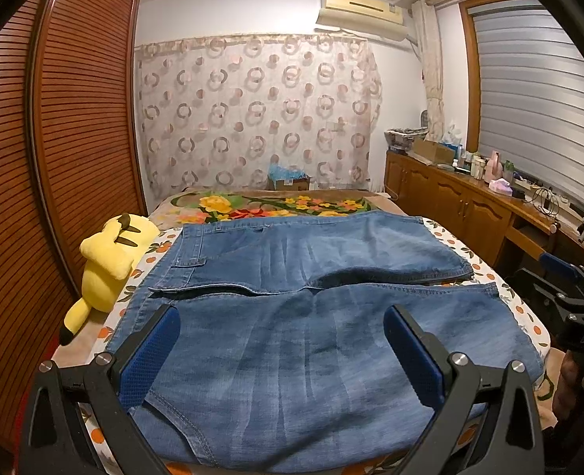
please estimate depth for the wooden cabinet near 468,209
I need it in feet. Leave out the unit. 4.3
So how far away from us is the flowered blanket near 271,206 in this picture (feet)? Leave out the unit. 4.5
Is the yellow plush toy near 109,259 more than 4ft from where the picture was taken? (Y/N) N
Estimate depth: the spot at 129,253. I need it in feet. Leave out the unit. 2.0
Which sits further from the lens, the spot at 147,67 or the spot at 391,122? spot at 391,122
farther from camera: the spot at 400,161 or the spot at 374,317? spot at 400,161
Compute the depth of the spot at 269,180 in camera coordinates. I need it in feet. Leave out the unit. 7.1
